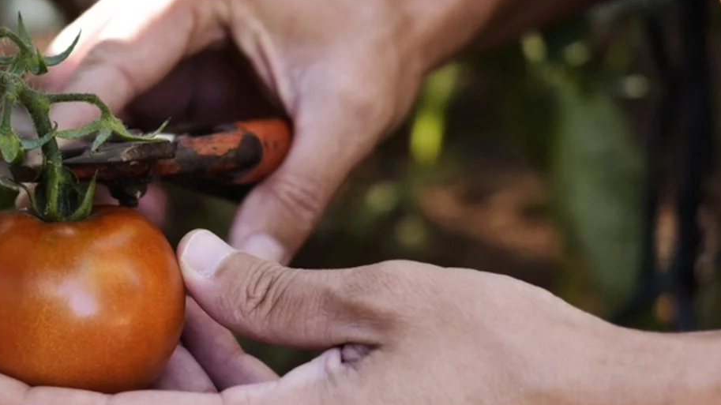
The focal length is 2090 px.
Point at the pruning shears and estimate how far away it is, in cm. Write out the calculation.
Location: (188, 160)
Opposite edges: (69, 170), (287, 148)
Apparent span = √((287 − 69)² + (170 − 148)²) = 219 px
Actual span ≈ 6.7 cm
Depth = focal length × actual span / apparent span = 2090 × 6.7 / 219 = 63.9 cm
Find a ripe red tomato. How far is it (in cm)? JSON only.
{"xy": [63, 300], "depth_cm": 56.6}
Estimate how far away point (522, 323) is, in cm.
57.3
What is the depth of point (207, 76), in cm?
73.1
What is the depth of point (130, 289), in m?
0.571
